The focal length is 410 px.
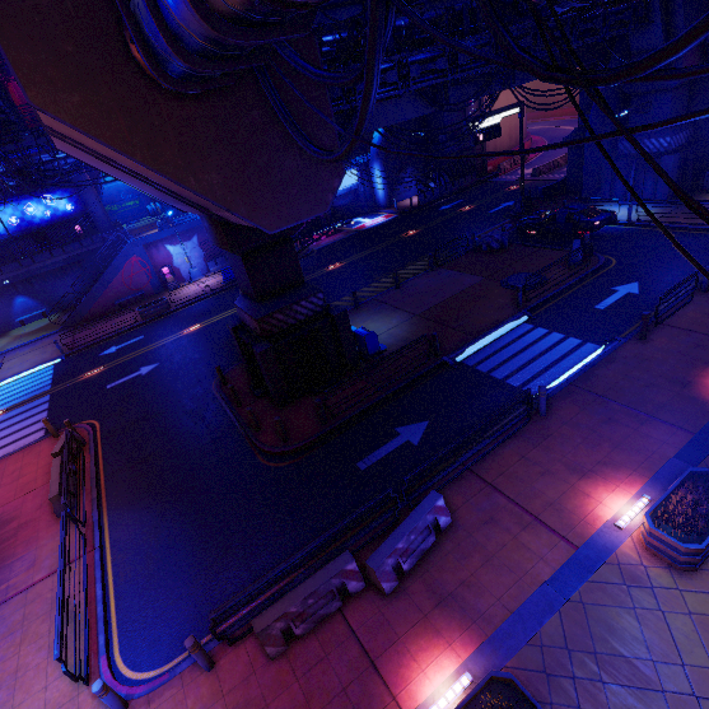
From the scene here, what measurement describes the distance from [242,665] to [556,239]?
2596 cm

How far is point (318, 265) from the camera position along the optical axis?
31.6 m

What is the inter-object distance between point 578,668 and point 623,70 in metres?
9.21

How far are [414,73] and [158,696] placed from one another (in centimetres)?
2007

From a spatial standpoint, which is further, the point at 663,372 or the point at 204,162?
the point at 663,372

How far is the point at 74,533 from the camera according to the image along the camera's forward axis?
1286 cm

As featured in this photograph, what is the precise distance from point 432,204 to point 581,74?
3924cm

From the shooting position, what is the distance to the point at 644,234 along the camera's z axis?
75.8 ft

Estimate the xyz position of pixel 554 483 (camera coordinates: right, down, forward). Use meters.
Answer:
(5.17, 3.34, 10.91)

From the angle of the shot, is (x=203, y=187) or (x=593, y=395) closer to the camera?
(x=203, y=187)

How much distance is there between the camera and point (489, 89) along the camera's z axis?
72.8 ft

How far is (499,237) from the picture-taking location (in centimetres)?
2537

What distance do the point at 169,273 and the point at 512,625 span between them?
34.9 meters

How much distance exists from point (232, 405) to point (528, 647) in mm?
13029

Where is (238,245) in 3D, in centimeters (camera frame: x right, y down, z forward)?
(-404, -379, 1385)

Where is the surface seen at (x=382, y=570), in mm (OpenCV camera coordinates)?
(596, 4808, 9173)

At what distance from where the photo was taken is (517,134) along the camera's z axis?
48309mm

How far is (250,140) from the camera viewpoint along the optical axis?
8822 mm

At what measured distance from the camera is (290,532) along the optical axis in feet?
37.7

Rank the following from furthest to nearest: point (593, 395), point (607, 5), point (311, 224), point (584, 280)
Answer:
point (311, 224) > point (584, 280) > point (593, 395) > point (607, 5)

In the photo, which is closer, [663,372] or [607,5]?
[607,5]

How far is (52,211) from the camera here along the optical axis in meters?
38.7

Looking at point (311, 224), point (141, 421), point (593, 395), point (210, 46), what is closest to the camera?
point (210, 46)
